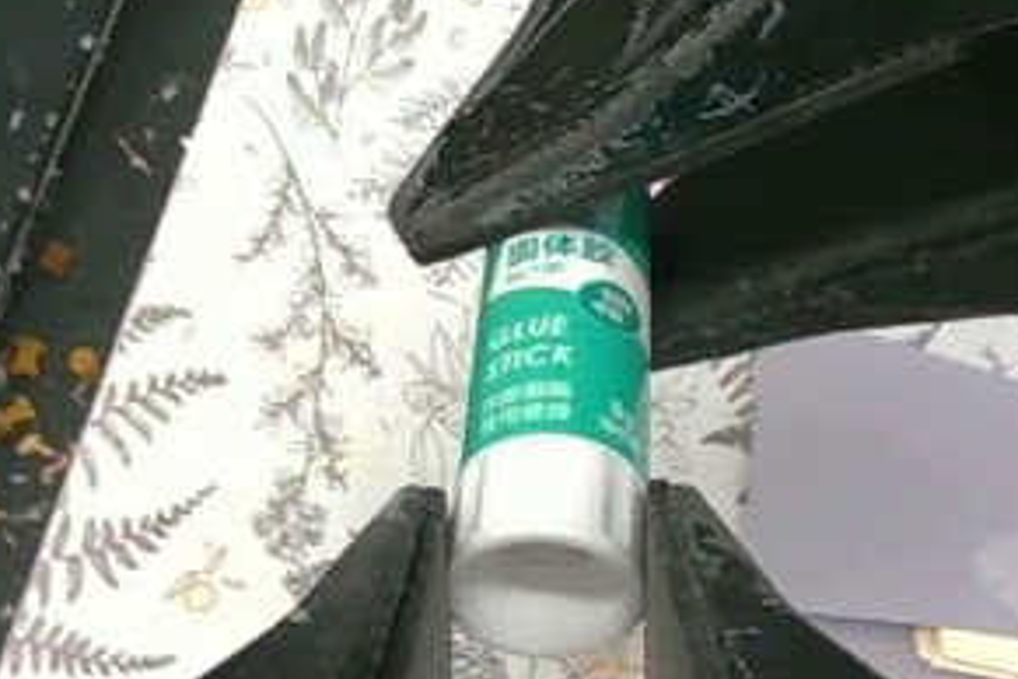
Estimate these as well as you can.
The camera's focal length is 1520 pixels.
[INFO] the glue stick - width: 1.8 cm
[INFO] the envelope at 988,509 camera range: 44.8 cm
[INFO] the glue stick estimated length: 4.6 cm
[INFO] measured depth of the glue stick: 14.1 cm
